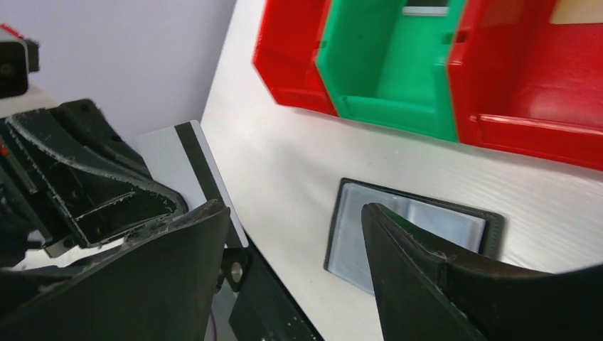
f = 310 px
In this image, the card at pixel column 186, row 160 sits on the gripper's left.
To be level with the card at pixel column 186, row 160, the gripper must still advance 41 millimetres.
